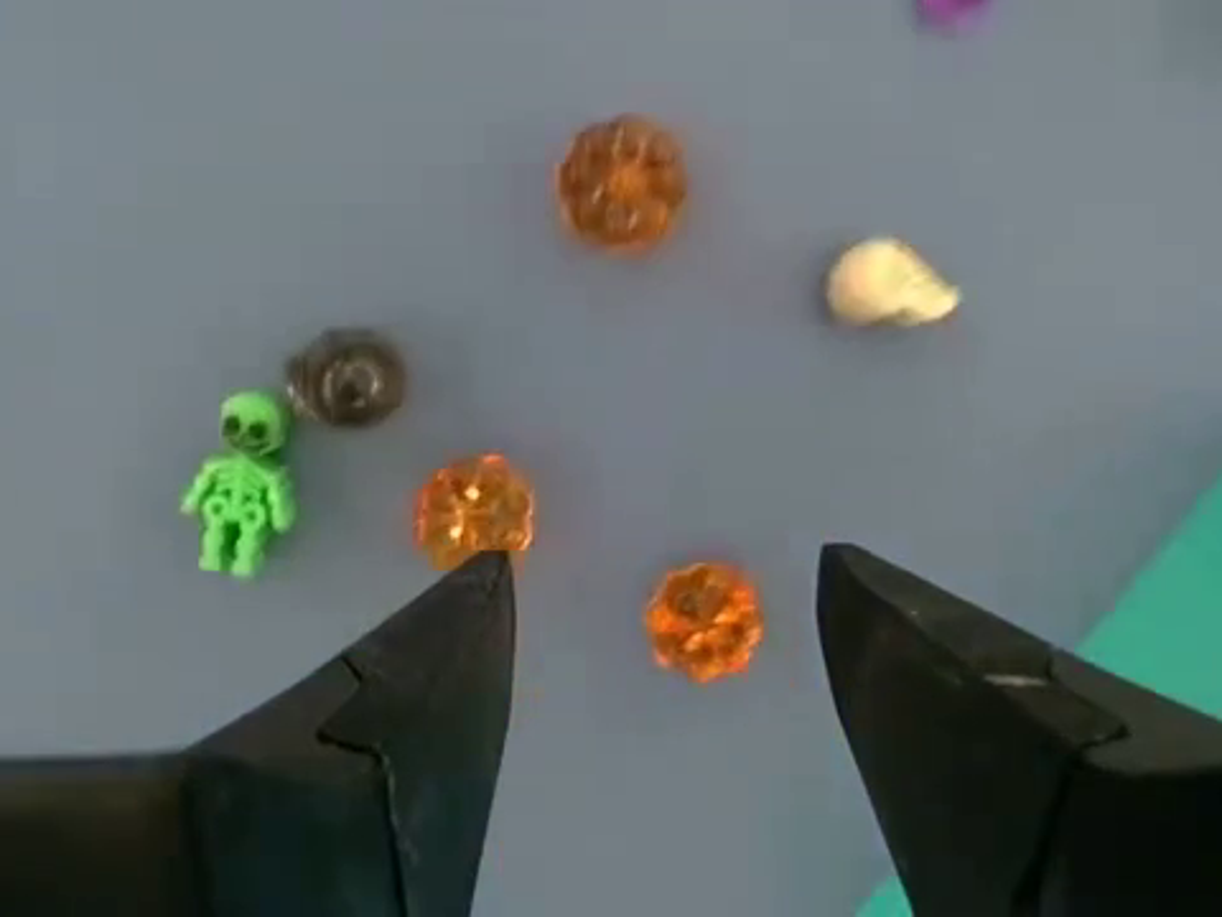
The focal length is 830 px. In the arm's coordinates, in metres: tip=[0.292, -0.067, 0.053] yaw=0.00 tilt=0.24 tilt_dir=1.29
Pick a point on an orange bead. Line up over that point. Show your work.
Orange bead: pixel (701, 620)
Spot straight below the gripper: (613, 510)
Offset right in the picture ≈ 0.017 m
Offset up in the picture ≈ -0.022 m
Picture right, in the arm's axes = (cos(yaw), sin(yaw)) = (cos(0.00), sin(0.00)) = (1.000, 0.000)
Picture up, in the arm's axes = (-sin(yaw), cos(yaw)) = (0.000, 1.000)
Move = offset right × picture right + offset up × picture up = 0.017 × (1.000, 0.000) + (-0.022) × (0.000, 1.000) = (0.017, -0.022) m
New position = tip + move = (0.292, -0.067) + (0.017, -0.022) = (0.309, -0.089) m
Distance to move = √(0.017² + (-0.022)²) = 0.028 m
Lined up to begin with (within 0.02 m)? 0.028 ≥ 0.02, so no
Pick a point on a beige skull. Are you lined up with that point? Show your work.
Beige skull: pixel (889, 284)
Spot straight below the gripper: (613, 510)
Offset right in the picture ≈ 0.050 m
Offset up in the picture ≈ 0.045 m
Picture right, in the arm's axes = (cos(yaw), sin(yaw)) = (cos(0.00), sin(0.00)) = (1.000, 0.000)
Picture up, in the arm's axes = (-sin(yaw), cos(yaw)) = (0.000, 1.000)
Move = offset right × picture right + offset up × picture up = 0.050 × (1.000, 0.000) + 0.045 × (0.000, 1.000) = (0.050, 0.045) m
New position = tip + move = (0.292, -0.067) + (0.050, 0.045) = (0.342, -0.022) m
Distance to move = √(0.050² + 0.045²) = 0.067 m
Lined up (within 0.02 m)? 0.067 ≥ 0.02, so no
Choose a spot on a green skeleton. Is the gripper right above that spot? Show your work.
Green skeleton: pixel (240, 497)
Spot straight below the gripper: (613, 510)
Offset right in the picture ≈ -0.070 m
Offset up in the picture ≈ 0.006 m
Picture right, in the arm's axes = (cos(yaw), sin(yaw)) = (cos(0.00), sin(0.00)) = (1.000, 0.000)
Picture up, in the arm's axes = (-sin(yaw), cos(yaw)) = (0.000, 1.000)
Move = offset right × picture right + offset up × picture up = -0.070 × (1.000, 0.000) + 0.006 × (0.000, 1.000) = (-0.070, 0.006) m
New position = tip + move = (0.292, -0.067) + (-0.070, 0.006) = (0.222, -0.061) m
Distance to move = √((-0.070)² + 0.006²) = 0.070 m
Lined up (within 0.02 m)? 0.070 ≥ 0.02, so no
